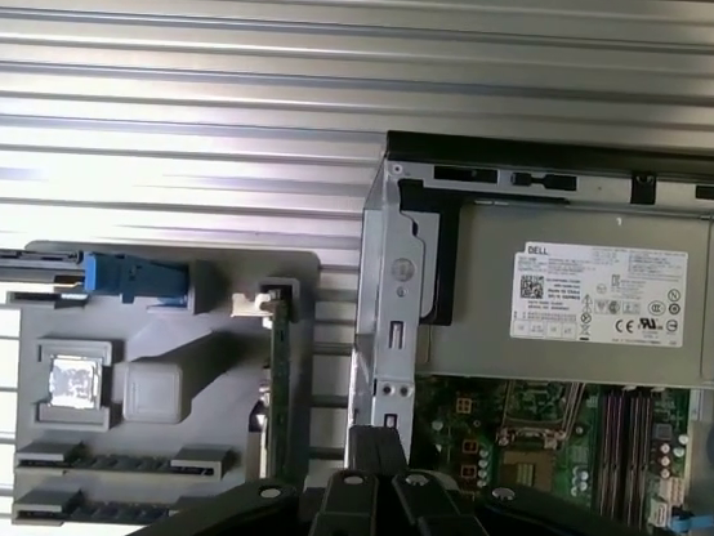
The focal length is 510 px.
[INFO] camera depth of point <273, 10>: 0.381 m
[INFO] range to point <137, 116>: 0.375 m
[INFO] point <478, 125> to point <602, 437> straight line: 0.244 m
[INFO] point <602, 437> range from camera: 0.364 m
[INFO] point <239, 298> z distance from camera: 0.360 m
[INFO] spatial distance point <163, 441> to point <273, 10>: 0.328 m
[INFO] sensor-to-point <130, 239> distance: 0.372 m
